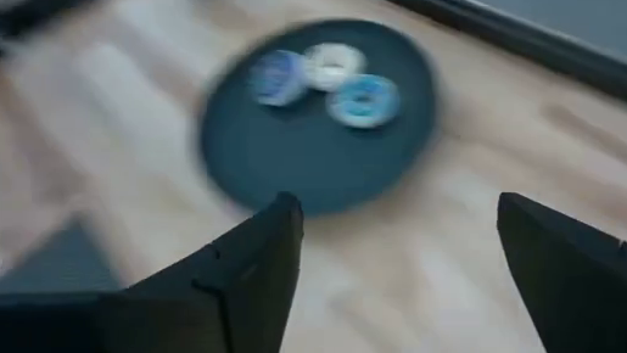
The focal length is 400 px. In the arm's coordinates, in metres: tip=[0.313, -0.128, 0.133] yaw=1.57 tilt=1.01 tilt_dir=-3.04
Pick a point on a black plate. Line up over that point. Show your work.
Black plate: at (274, 149)
Where the gripper would land: (423, 327)
Gap right in the image: about -0.105 m
Gap up in the image: about 0.132 m
Image right, in the arm's axes = (cos(yaw), sin(yaw)) = (cos(1.57), sin(1.57)) = (0.001, 1.000)
Image up, in the arm's axes = (-sin(yaw), cos(yaw)) = (-1.000, 0.001)
Move = gap right * image right + gap up * image up = -0.105 * (0.001, 1.000) + 0.132 * (-1.000, 0.001) = (-0.132, -0.105) m
New position = tip + move = (0.313, -0.128) + (-0.132, -0.105) = (0.181, -0.233) m
Distance to move = sqrt((-0.132)^2 + (-0.105)^2) = 0.169 m
Lined up before the move (within 0.02 m)? 0.169 >= 0.02, so no
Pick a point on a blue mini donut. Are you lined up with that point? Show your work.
Blue mini donut: at (364, 101)
Where the gripper would land: (423, 327)
Gap right in the image: about -0.030 m
Gap up in the image: about 0.156 m
Image right, in the arm's axes = (cos(yaw), sin(yaw)) = (cos(1.57), sin(1.57)) = (0.001, 1.000)
Image up, in the arm's axes = (-sin(yaw), cos(yaw)) = (-1.000, 0.001)
Move = gap right * image right + gap up * image up = -0.030 * (0.001, 1.000) + 0.156 * (-1.000, 0.001) = (-0.156, -0.030) m
New position = tip + move = (0.313, -0.128) + (-0.156, -0.030) = (0.157, -0.158) m
Distance to move = sqrt((-0.156)^2 + (-0.030)^2) = 0.159 m
Lined up (within 0.02 m)? 0.159 >= 0.02, so no
